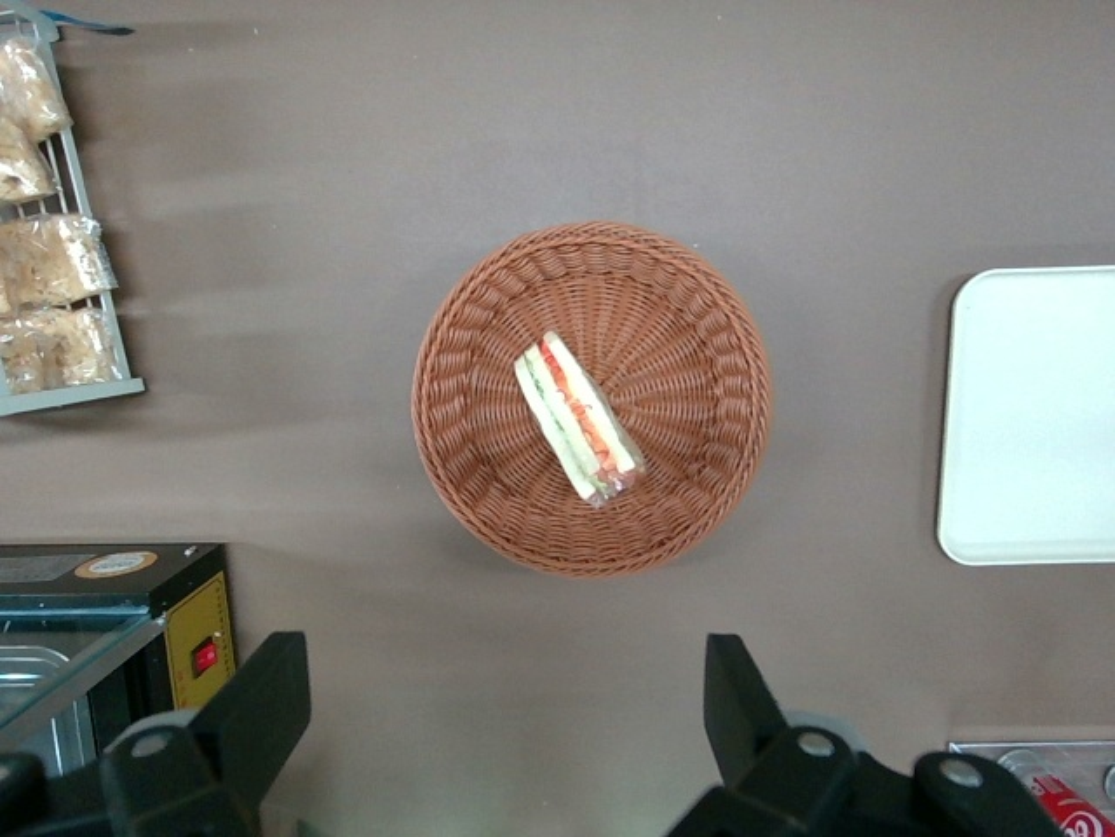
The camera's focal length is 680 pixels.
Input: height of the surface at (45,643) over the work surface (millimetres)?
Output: 151 mm
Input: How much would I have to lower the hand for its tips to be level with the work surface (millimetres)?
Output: 453 mm
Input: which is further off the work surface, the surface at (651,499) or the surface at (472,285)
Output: the surface at (472,285)
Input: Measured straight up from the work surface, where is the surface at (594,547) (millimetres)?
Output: 35 mm
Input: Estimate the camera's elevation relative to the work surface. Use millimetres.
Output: 605 mm
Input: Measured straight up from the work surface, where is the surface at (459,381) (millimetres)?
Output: 20 mm
